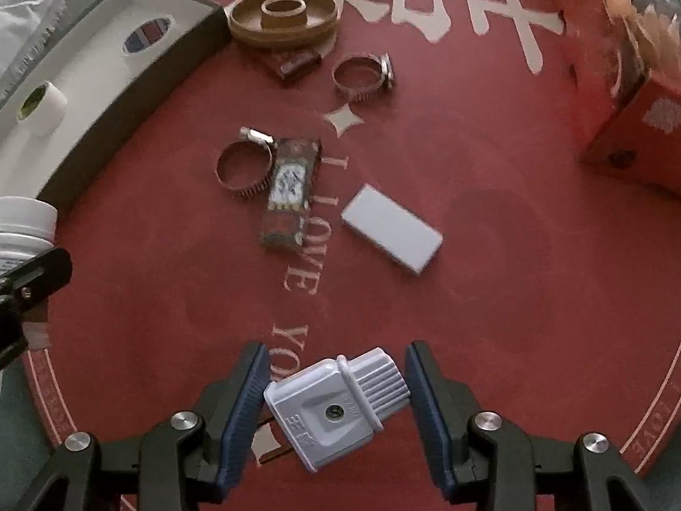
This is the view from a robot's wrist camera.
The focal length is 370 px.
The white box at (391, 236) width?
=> 2.6 cm
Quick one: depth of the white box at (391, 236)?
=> 18.7 cm
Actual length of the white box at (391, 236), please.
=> 5.2 cm
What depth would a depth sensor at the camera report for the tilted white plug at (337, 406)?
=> 10.7 cm
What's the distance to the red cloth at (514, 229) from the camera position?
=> 19.1 cm
